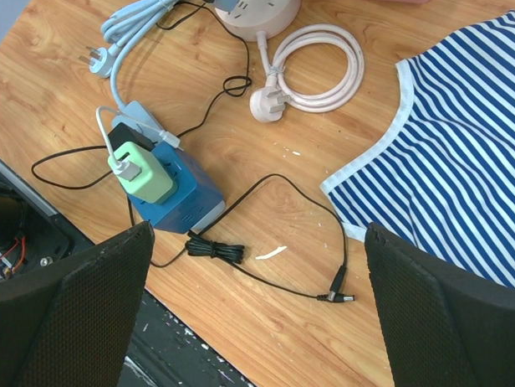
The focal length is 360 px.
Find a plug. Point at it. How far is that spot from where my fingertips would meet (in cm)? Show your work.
Where the fingertips would meet: at (258, 231), depth ≈ 14.9 cm
Plug: at (267, 101), depth ≈ 37.2 cm
Forward = object depth − fingertip depth = 37.2 − 14.9 = 22.3 cm
Right of the fingertips ≈ 0.0 cm
Down from the fingertips ≈ -10.4 cm
Straight-line distance = √(forward² + right² + down²) = √(22.3² + 0.0² + (-10.4)²) = 24.6 cm
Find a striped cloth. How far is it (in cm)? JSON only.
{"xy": [491, 177], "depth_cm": 31.4}
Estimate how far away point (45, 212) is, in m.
0.45
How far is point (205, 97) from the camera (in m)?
0.43
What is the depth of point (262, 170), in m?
0.39
